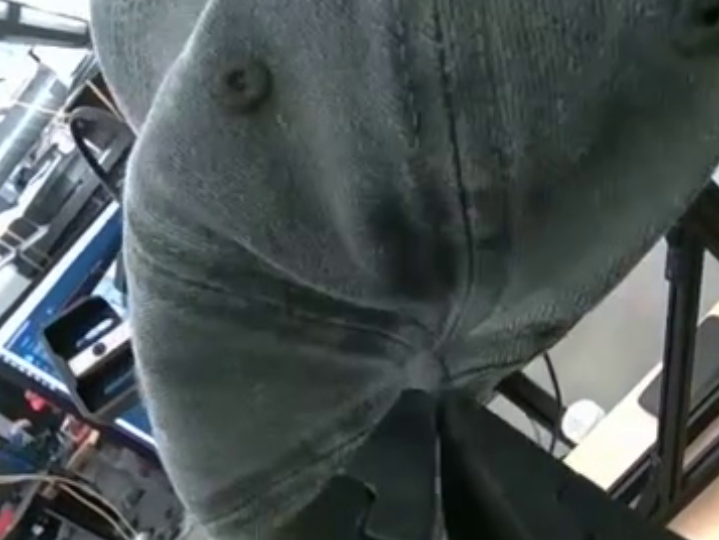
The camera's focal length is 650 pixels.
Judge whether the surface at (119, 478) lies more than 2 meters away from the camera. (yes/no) yes
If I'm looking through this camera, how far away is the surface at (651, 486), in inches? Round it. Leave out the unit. 27
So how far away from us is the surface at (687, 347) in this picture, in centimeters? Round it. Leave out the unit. 59
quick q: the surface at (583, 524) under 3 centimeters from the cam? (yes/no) no
